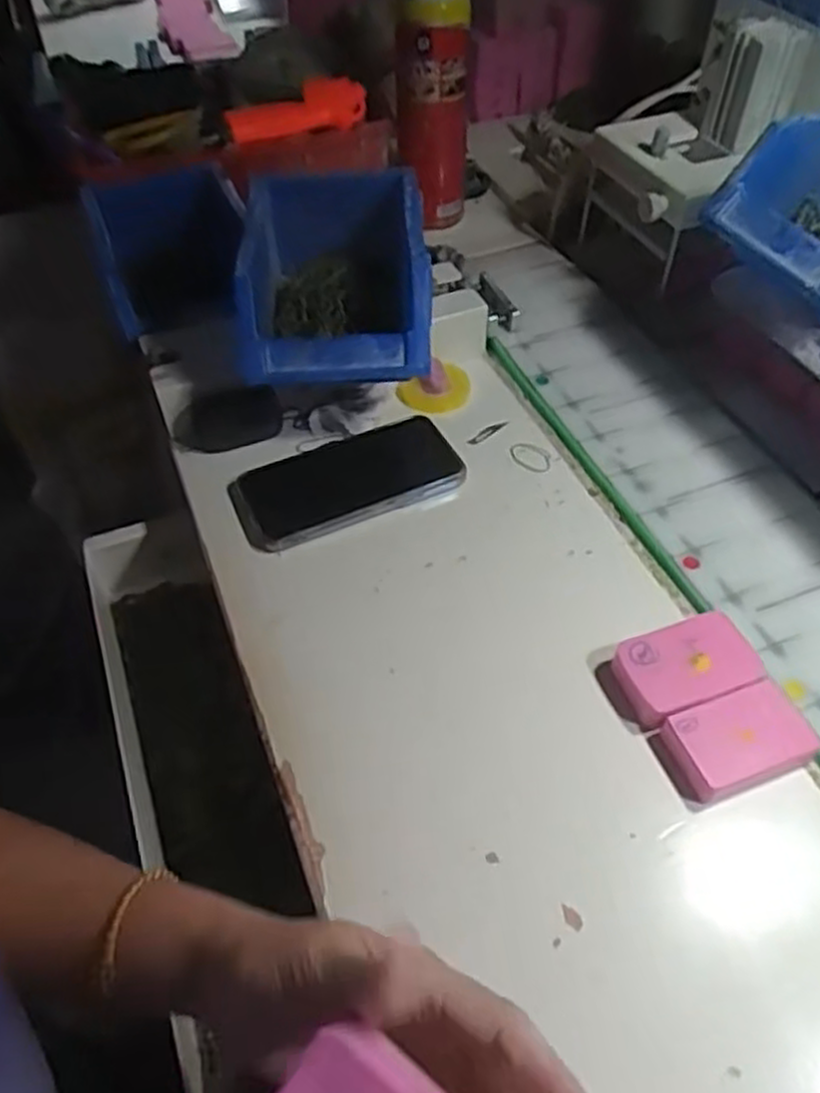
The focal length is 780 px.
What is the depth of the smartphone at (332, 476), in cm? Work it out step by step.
Opposite edges: (237, 519), (451, 444)
Actual size parallel to the image plane: about 15.3 cm
Size in the image = sqrt((451 - 237)^2 + (519 - 444)^2) = 227 px
Distance = focal length * actual size / size in the image = 780 * 15.3 / 227 = 52.6 cm
